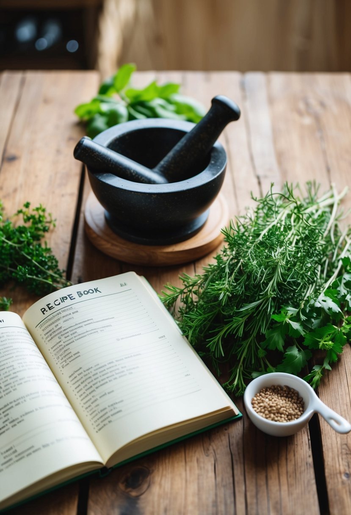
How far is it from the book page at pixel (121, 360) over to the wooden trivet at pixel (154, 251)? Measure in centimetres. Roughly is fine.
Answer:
They're about 16cm apart.
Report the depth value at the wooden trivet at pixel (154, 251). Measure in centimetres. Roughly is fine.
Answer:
Close to 82cm.
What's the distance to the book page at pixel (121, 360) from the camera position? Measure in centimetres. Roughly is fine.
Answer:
Approximately 70cm.
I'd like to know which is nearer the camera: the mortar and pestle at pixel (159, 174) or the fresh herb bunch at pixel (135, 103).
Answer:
It's the mortar and pestle.
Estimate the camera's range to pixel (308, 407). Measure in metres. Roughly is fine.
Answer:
The camera is 0.67m from pixel (308, 407).
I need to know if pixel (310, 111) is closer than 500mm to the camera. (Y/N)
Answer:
N
